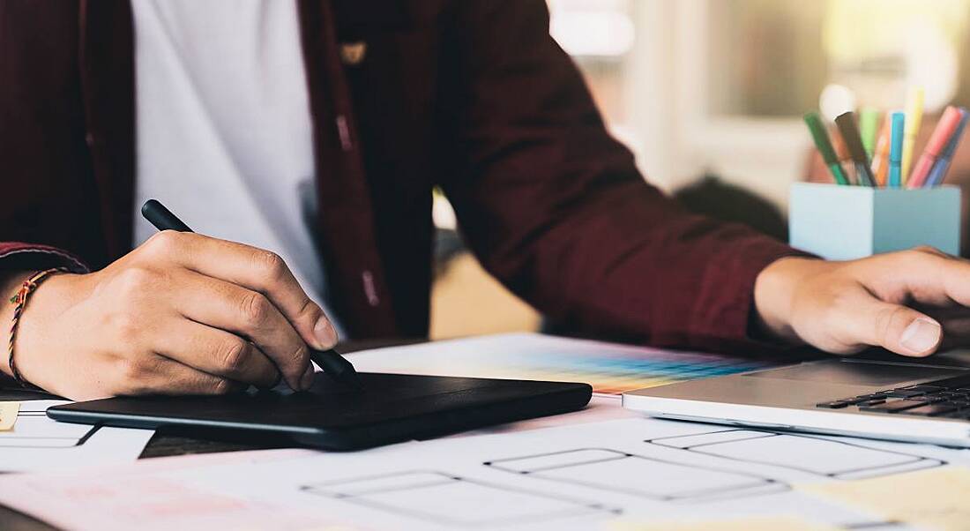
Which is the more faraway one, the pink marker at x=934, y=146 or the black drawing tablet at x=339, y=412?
The pink marker
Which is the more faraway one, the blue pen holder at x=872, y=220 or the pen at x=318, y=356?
The blue pen holder
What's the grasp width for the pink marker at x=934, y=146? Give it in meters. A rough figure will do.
Around 0.01 meters
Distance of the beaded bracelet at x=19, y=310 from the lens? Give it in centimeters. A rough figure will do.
Around 99 centimeters
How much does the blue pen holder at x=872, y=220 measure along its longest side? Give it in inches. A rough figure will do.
Around 4 inches
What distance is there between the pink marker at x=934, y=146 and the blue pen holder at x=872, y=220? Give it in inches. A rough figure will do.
Around 3 inches
